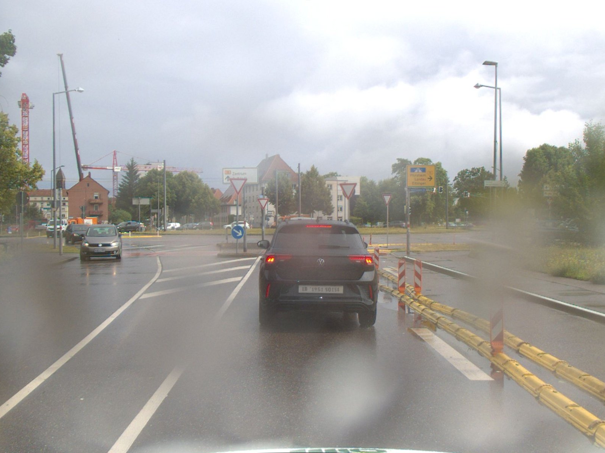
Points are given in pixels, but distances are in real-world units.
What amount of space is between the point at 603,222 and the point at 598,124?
4695mm

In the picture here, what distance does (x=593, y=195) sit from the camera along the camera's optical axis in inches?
1184

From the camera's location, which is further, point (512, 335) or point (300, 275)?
point (300, 275)

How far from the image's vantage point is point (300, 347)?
844 cm

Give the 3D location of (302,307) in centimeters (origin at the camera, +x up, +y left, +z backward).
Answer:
(-107, 0, -844)

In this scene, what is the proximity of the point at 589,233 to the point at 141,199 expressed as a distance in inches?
2169

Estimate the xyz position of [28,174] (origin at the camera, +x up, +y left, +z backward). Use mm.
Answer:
(3415, 18702, -41789)

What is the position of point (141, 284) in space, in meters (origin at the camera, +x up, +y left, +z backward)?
(-1.43, 4.12, -15.70)

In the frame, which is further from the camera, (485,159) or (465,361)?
(485,159)

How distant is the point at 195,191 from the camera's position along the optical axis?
88.3 feet

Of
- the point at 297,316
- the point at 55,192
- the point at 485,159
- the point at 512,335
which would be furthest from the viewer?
the point at 55,192

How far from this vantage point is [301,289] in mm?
8520

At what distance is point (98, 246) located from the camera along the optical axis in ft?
90.8

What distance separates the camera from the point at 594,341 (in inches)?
314

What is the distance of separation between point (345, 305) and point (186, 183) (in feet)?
76.8

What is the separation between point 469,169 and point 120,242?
691 inches

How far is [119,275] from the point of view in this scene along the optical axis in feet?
93.0

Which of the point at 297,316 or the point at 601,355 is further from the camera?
the point at 297,316

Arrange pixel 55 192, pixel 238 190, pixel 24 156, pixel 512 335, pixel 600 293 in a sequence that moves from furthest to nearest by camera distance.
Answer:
1. pixel 24 156
2. pixel 55 192
3. pixel 238 190
4. pixel 600 293
5. pixel 512 335

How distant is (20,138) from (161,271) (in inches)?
1103

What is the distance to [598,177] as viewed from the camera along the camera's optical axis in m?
30.6

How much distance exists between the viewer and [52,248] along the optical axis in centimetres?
3994

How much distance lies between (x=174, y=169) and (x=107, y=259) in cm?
556
